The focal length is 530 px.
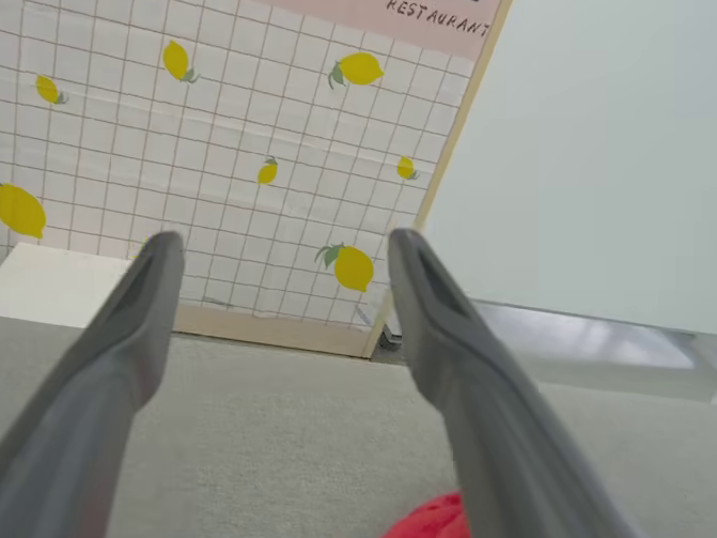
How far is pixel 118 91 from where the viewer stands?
710mm

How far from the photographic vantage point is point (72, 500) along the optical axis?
5.9 centimetres

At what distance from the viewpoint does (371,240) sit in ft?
3.147

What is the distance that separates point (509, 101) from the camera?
3.584 ft

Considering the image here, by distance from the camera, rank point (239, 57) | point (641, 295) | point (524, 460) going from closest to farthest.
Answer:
point (524, 460)
point (239, 57)
point (641, 295)

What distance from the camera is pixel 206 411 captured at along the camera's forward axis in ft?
1.184

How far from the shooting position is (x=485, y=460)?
0.229ft

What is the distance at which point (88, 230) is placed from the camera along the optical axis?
812 mm

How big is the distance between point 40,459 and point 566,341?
1.532 m

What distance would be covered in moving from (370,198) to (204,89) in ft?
1.112

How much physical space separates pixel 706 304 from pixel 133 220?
149.4cm

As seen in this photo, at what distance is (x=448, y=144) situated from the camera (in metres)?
0.905

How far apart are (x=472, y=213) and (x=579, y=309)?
0.446 m

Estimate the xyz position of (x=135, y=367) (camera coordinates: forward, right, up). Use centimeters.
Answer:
(7.7, -3.4, -1.5)

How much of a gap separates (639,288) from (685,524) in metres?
1.135

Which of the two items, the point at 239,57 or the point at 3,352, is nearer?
the point at 3,352

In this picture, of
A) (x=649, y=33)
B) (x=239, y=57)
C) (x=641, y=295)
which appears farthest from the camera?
(x=641, y=295)

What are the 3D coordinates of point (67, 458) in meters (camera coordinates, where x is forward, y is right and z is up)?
(0.061, -0.035, -0.023)

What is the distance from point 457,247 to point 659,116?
511mm

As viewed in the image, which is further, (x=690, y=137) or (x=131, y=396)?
(x=690, y=137)

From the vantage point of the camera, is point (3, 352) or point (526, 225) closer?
point (3, 352)

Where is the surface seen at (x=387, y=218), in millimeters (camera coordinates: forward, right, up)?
(944, 49, 92)

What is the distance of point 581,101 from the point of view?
1.139 meters
